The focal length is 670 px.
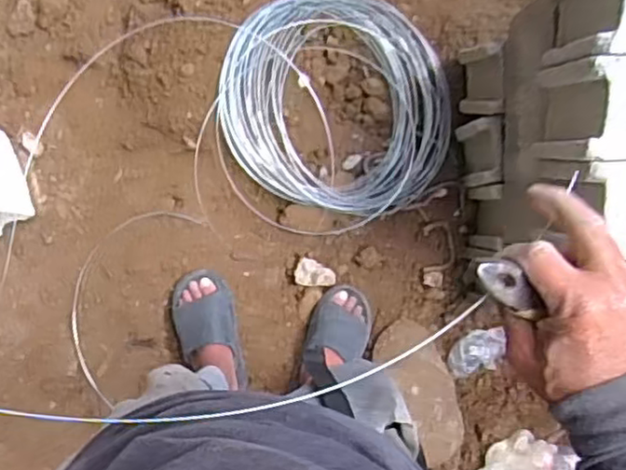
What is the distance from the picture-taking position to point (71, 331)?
1.36m

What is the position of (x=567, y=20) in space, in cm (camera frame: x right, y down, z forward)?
(35.4, -29.7, 101.4)

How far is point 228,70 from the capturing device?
124.8cm

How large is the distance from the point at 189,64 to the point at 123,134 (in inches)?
8.33

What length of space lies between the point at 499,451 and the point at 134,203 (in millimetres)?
916

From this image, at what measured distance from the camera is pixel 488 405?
56.30 inches

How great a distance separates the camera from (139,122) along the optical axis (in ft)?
4.26

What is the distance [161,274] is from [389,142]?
541mm

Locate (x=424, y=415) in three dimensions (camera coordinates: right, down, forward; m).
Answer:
(0.211, 0.350, 1.278)

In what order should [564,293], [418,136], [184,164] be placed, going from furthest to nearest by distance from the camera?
[418,136]
[184,164]
[564,293]

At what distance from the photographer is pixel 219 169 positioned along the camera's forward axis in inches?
50.09

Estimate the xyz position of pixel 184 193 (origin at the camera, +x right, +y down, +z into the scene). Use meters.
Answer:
(-0.253, -0.077, 1.306)

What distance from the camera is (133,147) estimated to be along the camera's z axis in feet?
4.37

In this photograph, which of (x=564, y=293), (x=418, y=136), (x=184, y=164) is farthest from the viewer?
(x=418, y=136)

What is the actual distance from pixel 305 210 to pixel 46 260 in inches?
22.03

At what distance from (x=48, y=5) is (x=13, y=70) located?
0.16m

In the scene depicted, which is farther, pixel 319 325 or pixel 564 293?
pixel 319 325

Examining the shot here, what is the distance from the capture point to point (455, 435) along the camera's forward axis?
1314 mm

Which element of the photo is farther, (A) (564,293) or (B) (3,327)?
(B) (3,327)

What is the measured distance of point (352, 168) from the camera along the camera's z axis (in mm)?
1418

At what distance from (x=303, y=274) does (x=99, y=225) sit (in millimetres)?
433

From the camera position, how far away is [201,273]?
4.216 ft
